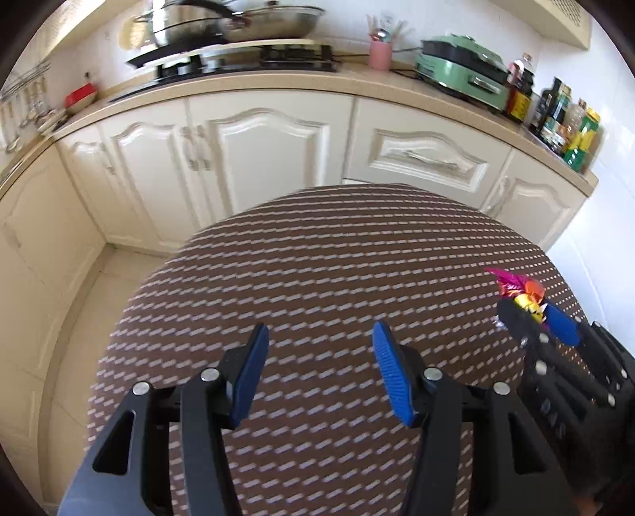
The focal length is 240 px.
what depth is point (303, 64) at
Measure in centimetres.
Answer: 49.7 cm from the camera.
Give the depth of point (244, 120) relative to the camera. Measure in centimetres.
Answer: Somewhere near 48.3 cm.
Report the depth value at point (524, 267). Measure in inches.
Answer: 8.5 in, roughly.
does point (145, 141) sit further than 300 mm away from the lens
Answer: yes
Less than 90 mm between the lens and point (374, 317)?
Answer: no
